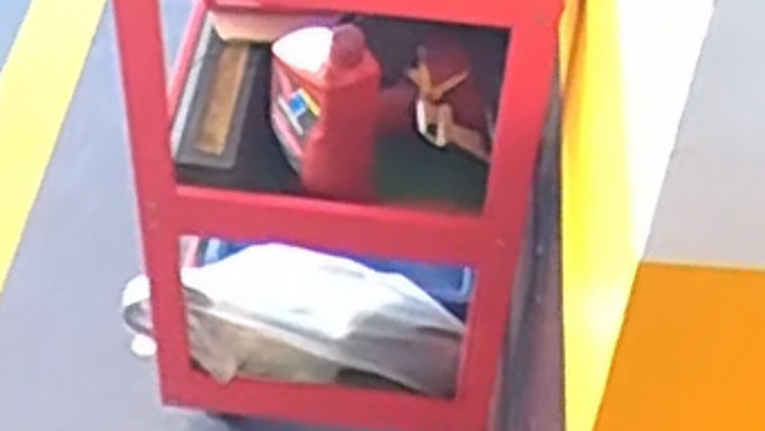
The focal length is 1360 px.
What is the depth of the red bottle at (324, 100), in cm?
120.5
